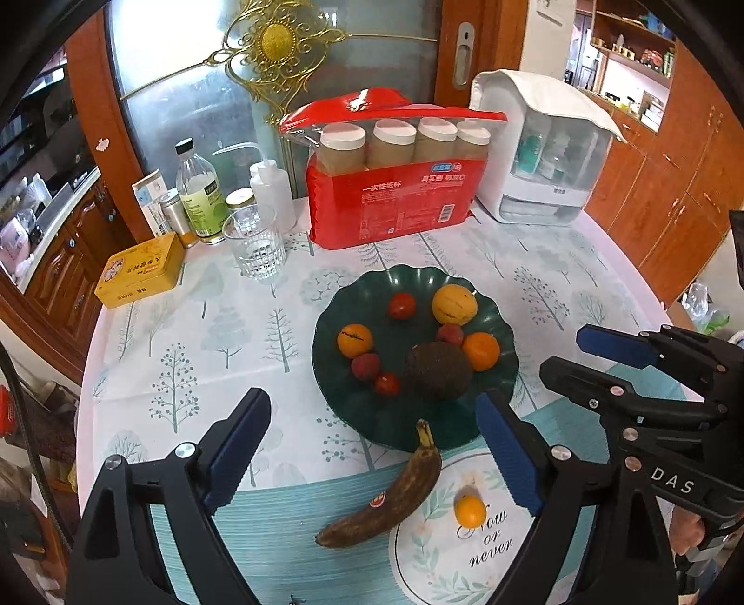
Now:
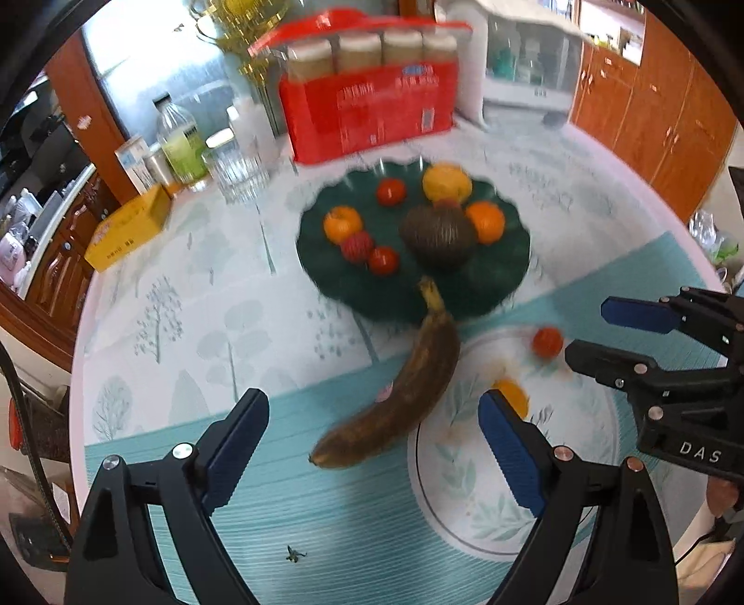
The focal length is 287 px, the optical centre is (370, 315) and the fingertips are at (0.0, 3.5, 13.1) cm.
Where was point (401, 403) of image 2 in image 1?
[389, 512]
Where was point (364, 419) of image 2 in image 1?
[360, 520]
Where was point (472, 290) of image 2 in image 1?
[460, 416]
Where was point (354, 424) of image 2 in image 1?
[352, 522]
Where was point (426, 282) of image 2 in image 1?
[422, 424]
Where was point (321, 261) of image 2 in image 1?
[332, 375]
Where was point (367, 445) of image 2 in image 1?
[360, 537]
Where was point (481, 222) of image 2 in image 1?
[479, 353]
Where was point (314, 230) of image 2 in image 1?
[328, 340]
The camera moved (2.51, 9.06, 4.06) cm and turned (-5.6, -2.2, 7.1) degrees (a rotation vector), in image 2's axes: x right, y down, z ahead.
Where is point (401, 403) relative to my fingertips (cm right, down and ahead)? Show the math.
In image 1: (389, 512)
Lens distortion: too large to triangulate
Depth by eye: about 18.5 cm
Right of the camera: about 2.0 cm
Down from the camera: about 5.9 cm
From the fingertips = (right, down, depth) - fingertips = (2.0, 5.9, 18.5) - (0.0, 3.5, 13.1) = (2.0, 2.4, 5.4) cm
If I closed now, would that point be between the fingertips? no
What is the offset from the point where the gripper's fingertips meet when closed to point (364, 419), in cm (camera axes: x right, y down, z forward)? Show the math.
In image 1: (360, 520)
Lens distortion: too large to triangulate
Depth by eye: about 18.4 cm
Right of the camera: about -0.4 cm
Down from the camera: about 7.0 cm
From the fingertips = (right, down, depth) - fingertips = (-0.4, 7.0, 18.4) - (0.0, 3.5, 13.1) = (-0.4, 3.5, 5.3) cm
If I closed now, would that point be between the fingertips? no
